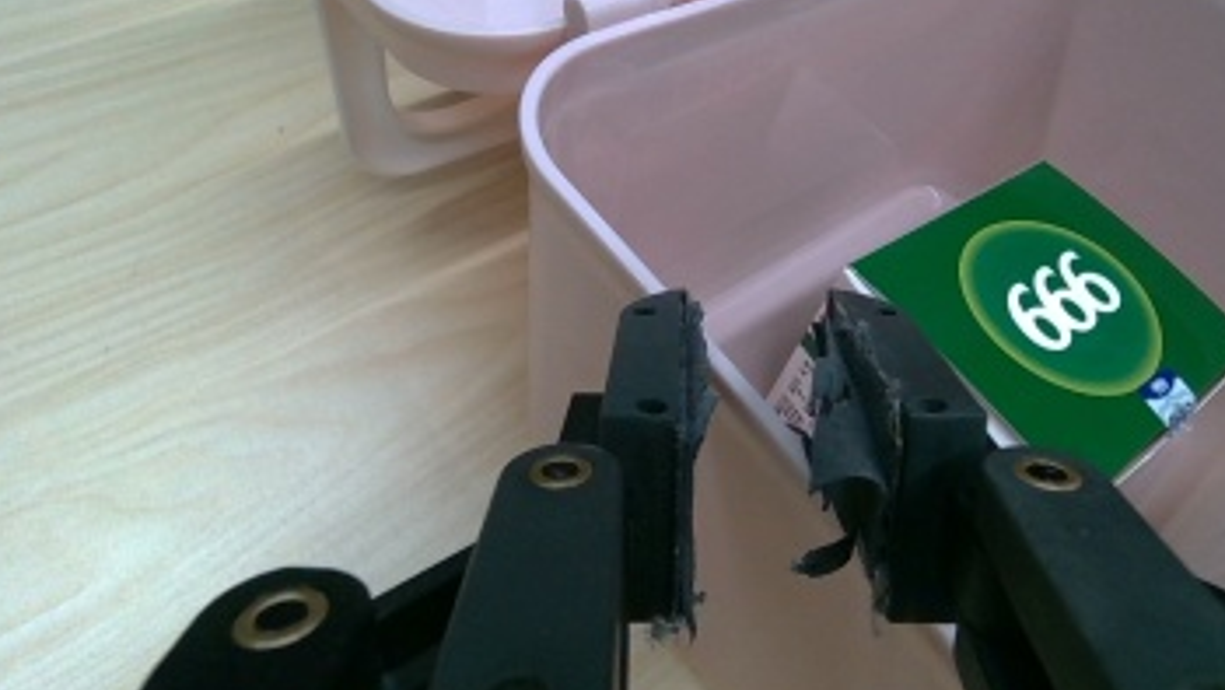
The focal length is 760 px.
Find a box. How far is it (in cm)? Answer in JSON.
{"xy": [768, 124], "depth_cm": 20.0}
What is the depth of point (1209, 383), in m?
0.18
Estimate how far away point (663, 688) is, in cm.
19.7
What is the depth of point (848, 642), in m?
0.10
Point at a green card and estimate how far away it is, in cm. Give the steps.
Location: (1093, 345)
Edges: (949, 211), (1178, 427)
Size in the image = √((1178 - 949)² + (427 - 211)²) = 315 px
Actual size ≈ 7.5 cm
Distance from the camera = focal length × actual size / size in the image = 760 × 7.5 / 315 = 18.1 cm
